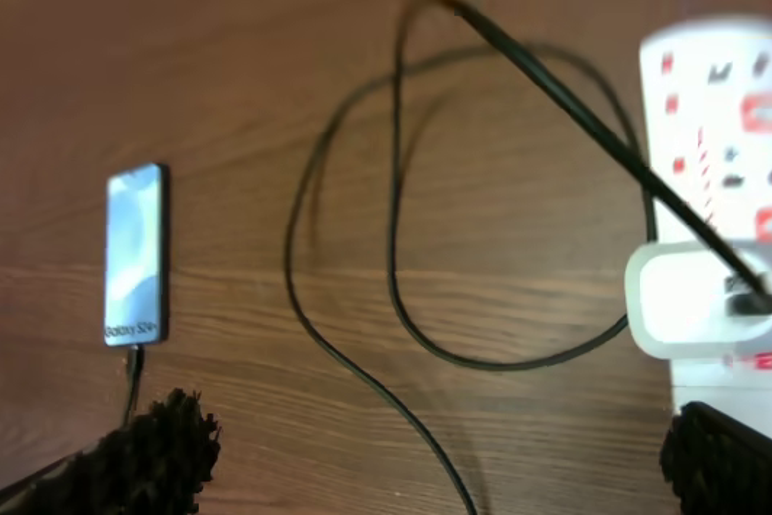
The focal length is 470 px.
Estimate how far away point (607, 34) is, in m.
0.276
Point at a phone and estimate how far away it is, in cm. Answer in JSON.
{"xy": [137, 189], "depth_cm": 42.4}
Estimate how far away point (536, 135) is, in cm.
28.6
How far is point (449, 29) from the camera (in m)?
0.320
